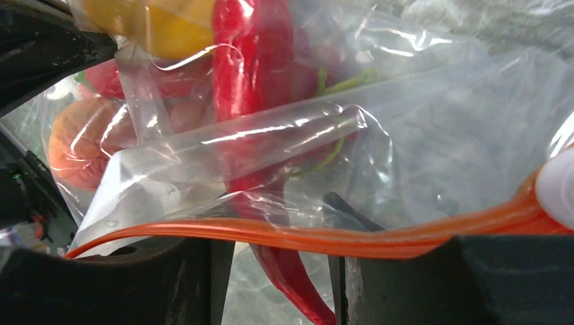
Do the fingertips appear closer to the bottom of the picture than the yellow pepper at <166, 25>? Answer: Yes.
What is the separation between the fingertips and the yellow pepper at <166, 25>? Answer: About 9.9 centimeters.
